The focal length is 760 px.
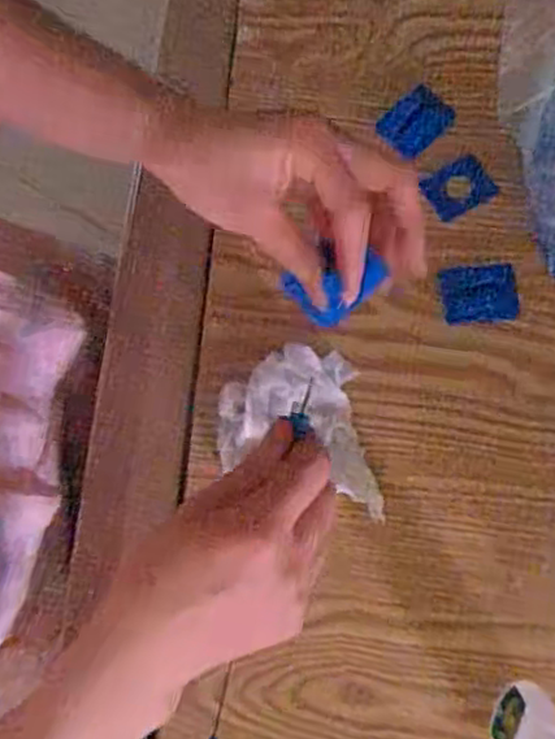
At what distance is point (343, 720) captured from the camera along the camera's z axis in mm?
426

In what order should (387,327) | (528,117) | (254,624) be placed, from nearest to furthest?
(254,624)
(528,117)
(387,327)

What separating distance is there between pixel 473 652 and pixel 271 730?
0.117 m

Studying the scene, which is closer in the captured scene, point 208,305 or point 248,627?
point 248,627

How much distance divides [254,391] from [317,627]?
13.4 cm

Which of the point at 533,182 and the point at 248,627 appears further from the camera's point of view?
the point at 533,182

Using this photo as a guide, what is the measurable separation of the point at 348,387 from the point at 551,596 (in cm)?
15.8

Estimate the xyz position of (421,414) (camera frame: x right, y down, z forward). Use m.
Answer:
(0.085, 0.025, 0.451)

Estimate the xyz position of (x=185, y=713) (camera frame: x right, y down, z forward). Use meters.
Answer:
(-0.050, 0.185, 0.429)

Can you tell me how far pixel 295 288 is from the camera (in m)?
0.353

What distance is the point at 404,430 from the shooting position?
44.9 centimetres

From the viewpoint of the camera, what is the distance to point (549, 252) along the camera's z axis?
1.465 ft

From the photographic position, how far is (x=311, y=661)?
0.429 m

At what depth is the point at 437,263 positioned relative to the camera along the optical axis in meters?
0.465

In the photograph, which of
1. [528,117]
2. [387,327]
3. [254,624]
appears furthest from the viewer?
[387,327]

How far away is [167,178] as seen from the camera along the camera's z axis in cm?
35.7

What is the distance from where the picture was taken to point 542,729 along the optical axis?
1.208 ft

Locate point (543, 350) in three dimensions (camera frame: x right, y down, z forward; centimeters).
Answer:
(15.8, -1.3, 45.2)

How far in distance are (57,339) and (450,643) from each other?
0.286 m

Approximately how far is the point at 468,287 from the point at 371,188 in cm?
13.6

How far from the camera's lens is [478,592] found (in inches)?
17.01

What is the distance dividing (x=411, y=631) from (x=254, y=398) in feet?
0.507

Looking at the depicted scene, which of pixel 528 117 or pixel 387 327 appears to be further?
pixel 387 327
